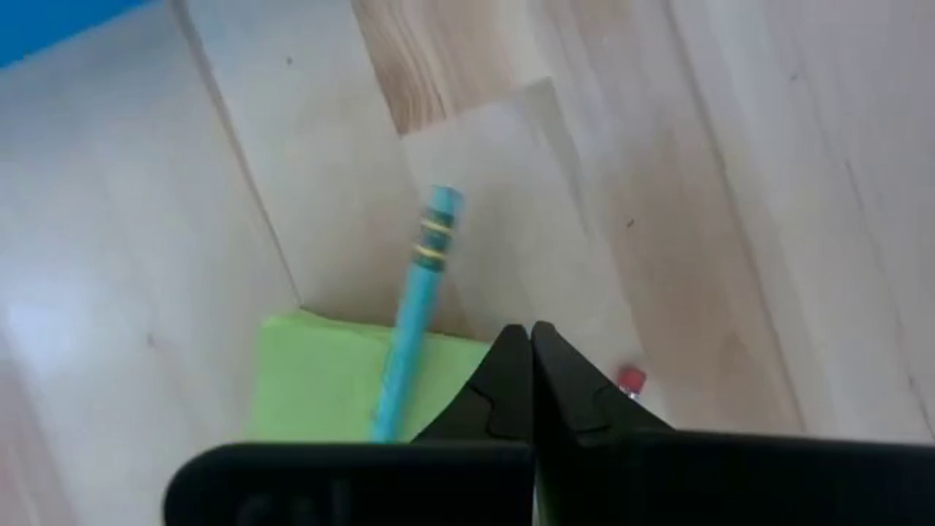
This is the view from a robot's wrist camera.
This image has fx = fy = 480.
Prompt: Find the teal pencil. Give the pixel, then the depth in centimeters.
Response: (417,285), 12.8 centimetres

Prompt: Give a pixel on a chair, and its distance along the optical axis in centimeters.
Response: No chair in view, so I can't say.

